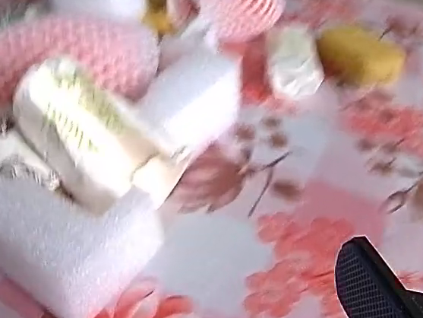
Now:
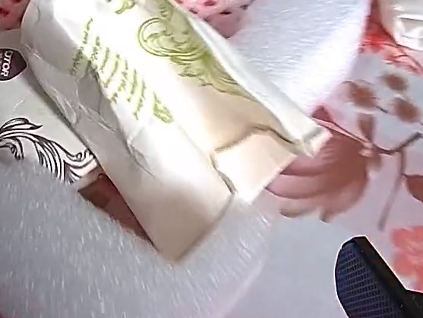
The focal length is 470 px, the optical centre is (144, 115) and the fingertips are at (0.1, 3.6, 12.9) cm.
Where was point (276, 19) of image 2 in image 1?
[166, 89]
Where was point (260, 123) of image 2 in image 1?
[153, 152]
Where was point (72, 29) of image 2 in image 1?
[41, 103]
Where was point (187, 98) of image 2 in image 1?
[111, 140]
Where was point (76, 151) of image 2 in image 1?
[47, 172]
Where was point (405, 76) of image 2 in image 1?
[281, 117]
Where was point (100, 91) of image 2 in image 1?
[58, 138]
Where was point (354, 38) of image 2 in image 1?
[231, 96]
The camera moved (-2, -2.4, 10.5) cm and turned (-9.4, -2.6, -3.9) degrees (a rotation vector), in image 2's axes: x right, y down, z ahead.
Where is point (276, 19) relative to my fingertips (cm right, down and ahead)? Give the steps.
In image 1: (166, 89)
Lens distortion: too large to triangulate
Estimated depth ≈ 16.9 cm
Right of the camera ≈ 5.0 cm
Down from the camera ≈ -3.6 cm
Offset = (right, down, depth) − fingertips = (5.0, -3.6, 16.9) − (0.1, 3.6, 12.9) = (4.9, -7.2, 4.0) cm
Between the fingers? no
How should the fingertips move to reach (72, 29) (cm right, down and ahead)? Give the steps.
In image 1: (41, 103)
Lens distortion: too large to triangulate
Estimated depth ≈ 12.4 cm
Right of the camera = (x − centre x) × depth ÷ focal length = (72 − 144) × 12.4 ÷ 470 = -1.9 cm
Down from the camera = (y − centre y) × depth ÷ focal length = (29 − 115) × 12.4 ÷ 470 = -2.3 cm
Offset = (right, down, depth) − fingertips = (-1.9, -2.3, 12.4) − (0.1, 3.6, 12.9) = (-2.0, -5.9, -0.5) cm
Between the fingers? no
